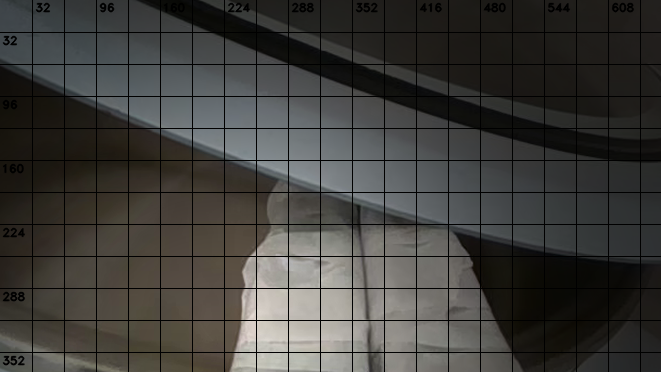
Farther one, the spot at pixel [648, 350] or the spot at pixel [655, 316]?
The spot at pixel [655, 316].
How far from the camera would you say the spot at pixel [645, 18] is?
39.8 centimetres.
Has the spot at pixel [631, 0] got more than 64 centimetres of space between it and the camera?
No.
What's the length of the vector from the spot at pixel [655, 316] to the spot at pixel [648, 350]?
20.6 centimetres.
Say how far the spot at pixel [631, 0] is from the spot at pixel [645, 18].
1.3 centimetres.
